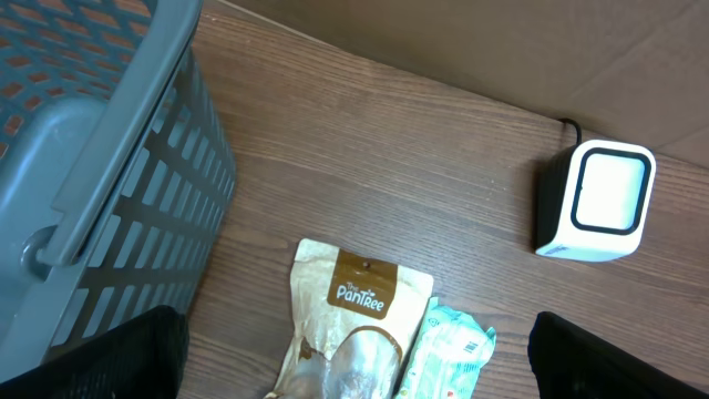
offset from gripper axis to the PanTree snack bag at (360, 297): right 0.5 centimeters, down 17.8 centimeters
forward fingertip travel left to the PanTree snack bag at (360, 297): 21.5 centimeters
